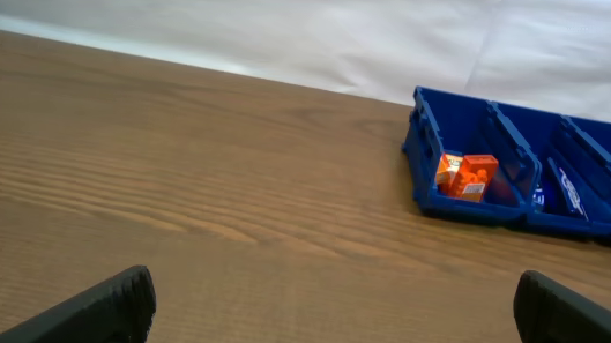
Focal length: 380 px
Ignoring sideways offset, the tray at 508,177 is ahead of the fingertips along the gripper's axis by 11.1 inches.
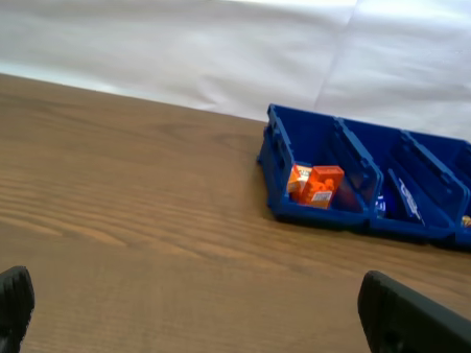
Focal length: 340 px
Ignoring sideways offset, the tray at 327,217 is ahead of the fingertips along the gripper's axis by 9.8 inches.
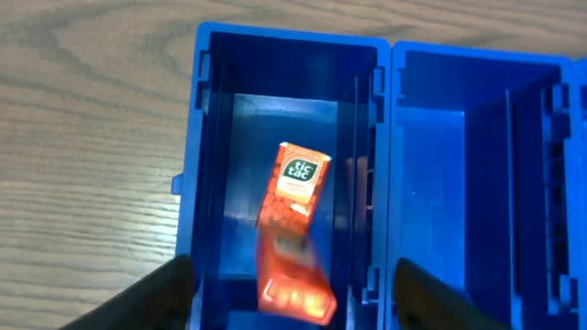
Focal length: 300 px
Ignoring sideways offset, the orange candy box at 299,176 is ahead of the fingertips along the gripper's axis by 4.1 inches.
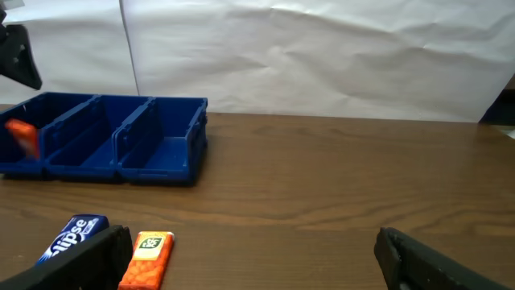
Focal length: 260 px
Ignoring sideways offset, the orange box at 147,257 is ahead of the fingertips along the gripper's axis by 4.0 inches.
